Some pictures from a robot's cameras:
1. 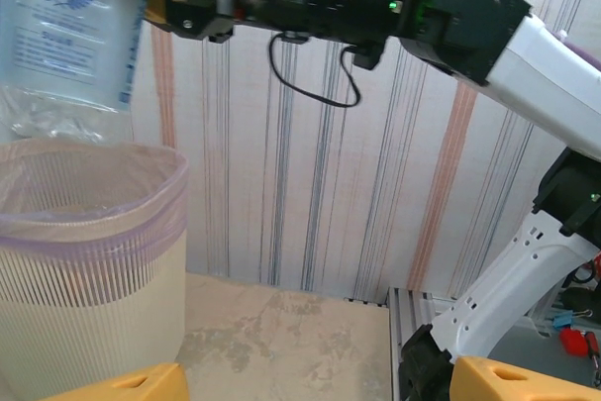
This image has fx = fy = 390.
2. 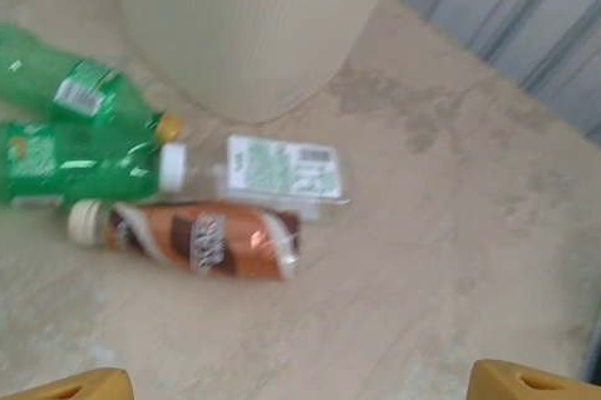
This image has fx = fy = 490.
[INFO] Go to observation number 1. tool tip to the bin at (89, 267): 13 in
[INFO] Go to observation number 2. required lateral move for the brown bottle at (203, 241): left
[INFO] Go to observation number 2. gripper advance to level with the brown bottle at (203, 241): 9 in
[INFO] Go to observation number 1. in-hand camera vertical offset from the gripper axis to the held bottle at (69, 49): 3 in up
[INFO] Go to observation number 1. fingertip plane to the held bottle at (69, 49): 7 in
